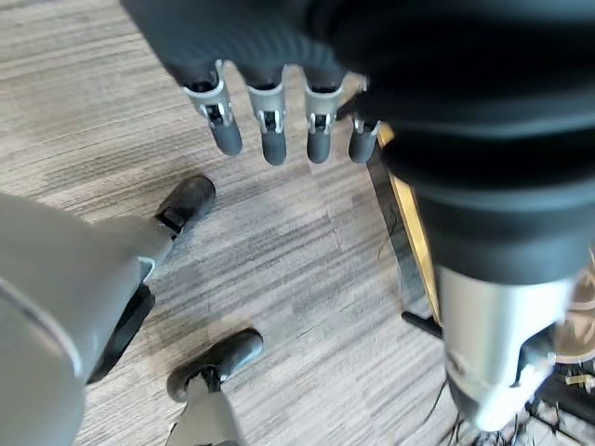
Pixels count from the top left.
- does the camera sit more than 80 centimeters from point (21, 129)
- No
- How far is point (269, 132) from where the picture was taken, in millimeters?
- 163 millimeters.
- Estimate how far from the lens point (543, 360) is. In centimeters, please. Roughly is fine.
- I'd say 10 centimeters.
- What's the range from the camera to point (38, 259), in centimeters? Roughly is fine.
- I'd estimate 12 centimeters.
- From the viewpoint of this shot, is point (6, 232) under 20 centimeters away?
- Yes
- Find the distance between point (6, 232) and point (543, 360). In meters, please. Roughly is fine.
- Close to 0.21 meters.
